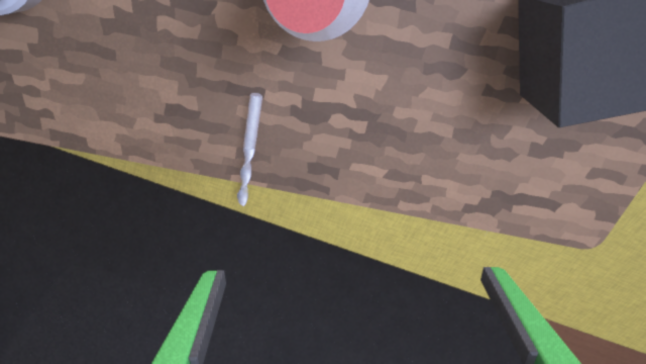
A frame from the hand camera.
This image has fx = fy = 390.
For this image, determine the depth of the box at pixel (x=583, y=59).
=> 8.9 inches
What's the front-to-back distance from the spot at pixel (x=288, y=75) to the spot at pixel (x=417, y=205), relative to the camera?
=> 2.0 inches
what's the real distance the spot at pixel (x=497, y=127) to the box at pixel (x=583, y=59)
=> 3.9 inches
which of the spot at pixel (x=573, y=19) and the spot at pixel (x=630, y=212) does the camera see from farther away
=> the spot at pixel (x=630, y=212)
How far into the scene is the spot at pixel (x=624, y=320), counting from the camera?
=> 16.5 inches
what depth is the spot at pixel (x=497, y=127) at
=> 12.6 inches
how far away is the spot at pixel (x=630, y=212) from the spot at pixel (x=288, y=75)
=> 12.9 inches
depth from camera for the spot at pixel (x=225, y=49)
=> 12.0 inches
